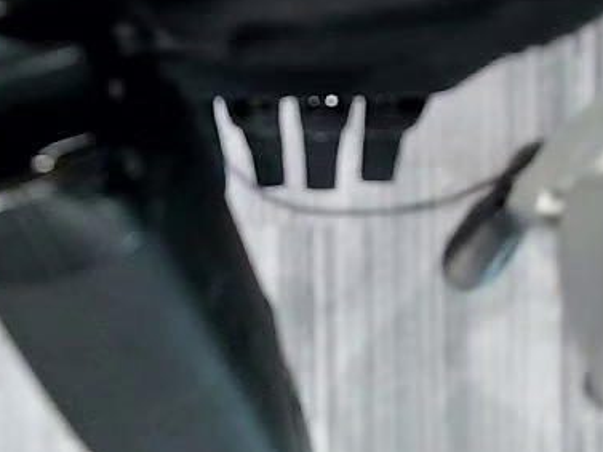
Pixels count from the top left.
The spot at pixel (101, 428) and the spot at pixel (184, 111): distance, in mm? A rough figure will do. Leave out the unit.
51
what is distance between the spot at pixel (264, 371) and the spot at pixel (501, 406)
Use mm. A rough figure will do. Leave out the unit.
610
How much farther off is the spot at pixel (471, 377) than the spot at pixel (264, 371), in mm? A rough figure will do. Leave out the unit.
522
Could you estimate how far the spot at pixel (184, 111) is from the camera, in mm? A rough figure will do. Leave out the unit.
72
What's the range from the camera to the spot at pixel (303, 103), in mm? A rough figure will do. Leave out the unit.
110
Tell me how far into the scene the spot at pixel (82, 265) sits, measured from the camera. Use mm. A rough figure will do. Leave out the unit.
62
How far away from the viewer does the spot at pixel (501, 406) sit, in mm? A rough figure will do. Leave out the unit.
603
